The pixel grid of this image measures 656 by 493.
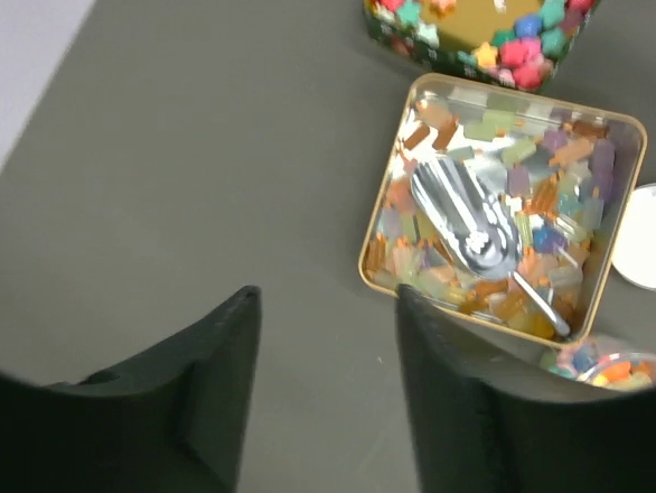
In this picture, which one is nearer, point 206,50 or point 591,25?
point 591,25

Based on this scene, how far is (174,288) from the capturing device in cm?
45.2

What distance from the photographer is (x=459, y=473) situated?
88mm

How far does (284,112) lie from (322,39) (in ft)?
0.264

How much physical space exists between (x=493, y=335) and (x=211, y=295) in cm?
27.1

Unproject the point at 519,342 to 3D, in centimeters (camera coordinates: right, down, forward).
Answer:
(16.7, 8.3, 38.2)

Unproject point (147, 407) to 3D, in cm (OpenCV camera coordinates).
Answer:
(-2.8, 2.5, 6.7)

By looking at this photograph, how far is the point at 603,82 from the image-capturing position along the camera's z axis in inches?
14.95

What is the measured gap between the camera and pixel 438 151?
399 mm

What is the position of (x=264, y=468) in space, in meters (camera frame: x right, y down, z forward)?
(-0.062, 0.219, 0.431)

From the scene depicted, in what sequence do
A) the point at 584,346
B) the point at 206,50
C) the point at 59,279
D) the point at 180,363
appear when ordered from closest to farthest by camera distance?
the point at 180,363, the point at 584,346, the point at 206,50, the point at 59,279

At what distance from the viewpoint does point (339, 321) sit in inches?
16.49

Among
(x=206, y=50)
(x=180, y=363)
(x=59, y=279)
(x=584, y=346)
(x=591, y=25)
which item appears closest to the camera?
(x=180, y=363)

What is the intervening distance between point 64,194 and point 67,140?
0.060 meters

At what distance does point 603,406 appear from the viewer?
0.043 metres

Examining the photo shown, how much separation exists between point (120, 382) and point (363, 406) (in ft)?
1.225

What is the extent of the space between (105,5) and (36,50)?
9.0 centimetres

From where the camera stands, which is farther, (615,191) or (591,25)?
(591,25)

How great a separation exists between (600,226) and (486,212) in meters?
0.092

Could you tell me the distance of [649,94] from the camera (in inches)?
14.69

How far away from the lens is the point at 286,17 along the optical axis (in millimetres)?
433

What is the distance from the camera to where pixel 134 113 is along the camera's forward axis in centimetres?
46.3
